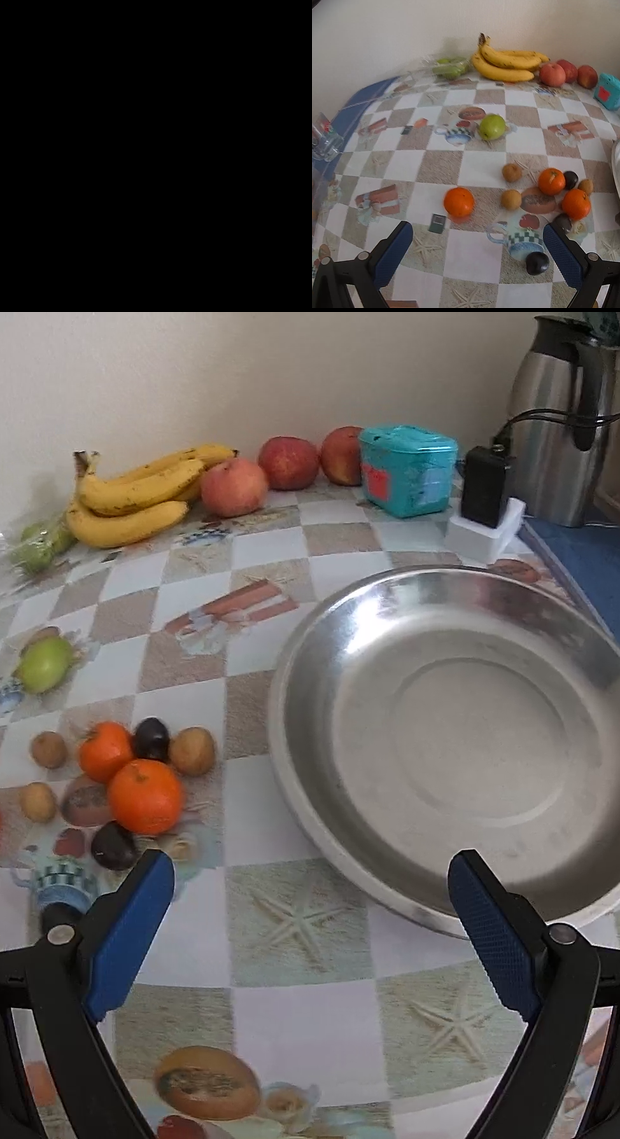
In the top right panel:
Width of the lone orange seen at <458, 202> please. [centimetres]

3.7 cm

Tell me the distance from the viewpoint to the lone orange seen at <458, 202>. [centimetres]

17.4 cm

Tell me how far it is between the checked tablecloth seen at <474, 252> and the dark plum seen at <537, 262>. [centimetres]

7.4 cm

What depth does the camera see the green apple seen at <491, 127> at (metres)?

0.225 m

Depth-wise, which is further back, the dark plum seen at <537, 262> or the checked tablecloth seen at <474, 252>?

The checked tablecloth

